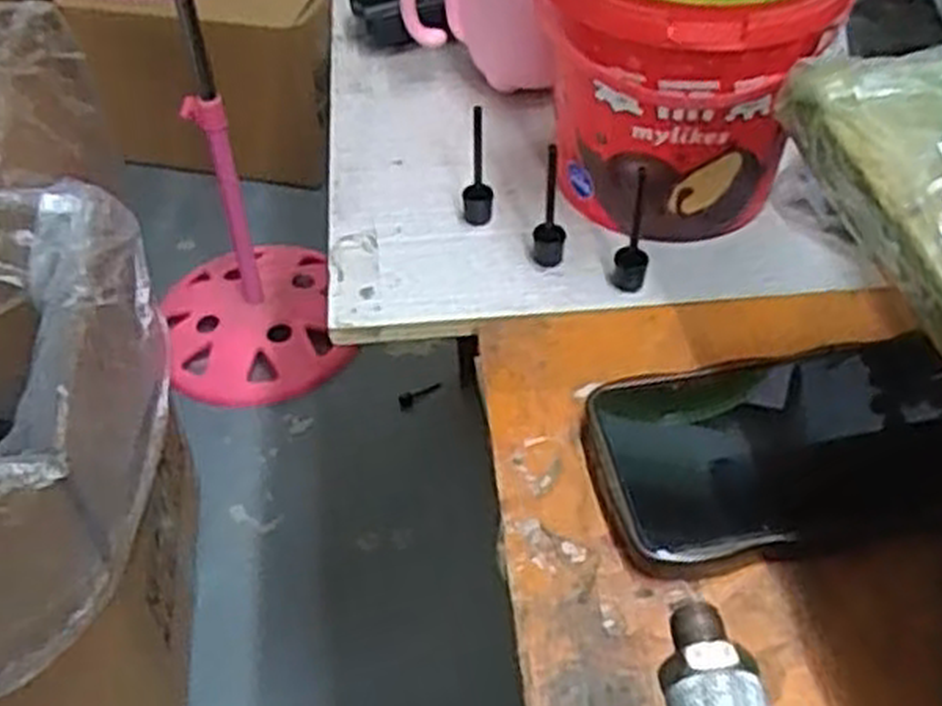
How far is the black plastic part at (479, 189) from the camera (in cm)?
46.2
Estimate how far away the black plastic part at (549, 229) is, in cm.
44.2
